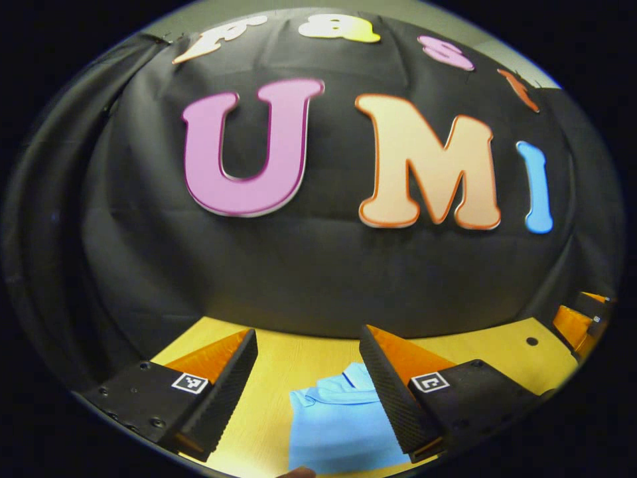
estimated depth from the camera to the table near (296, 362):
36.9 centimetres
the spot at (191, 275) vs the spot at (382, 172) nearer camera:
the spot at (382, 172)
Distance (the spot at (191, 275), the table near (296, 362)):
33.0 centimetres
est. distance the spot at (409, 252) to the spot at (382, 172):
17.4 centimetres
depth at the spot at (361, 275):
39.6 centimetres
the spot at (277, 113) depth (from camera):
31.6 centimetres
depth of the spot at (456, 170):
32.5 centimetres
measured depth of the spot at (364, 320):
42.8 centimetres
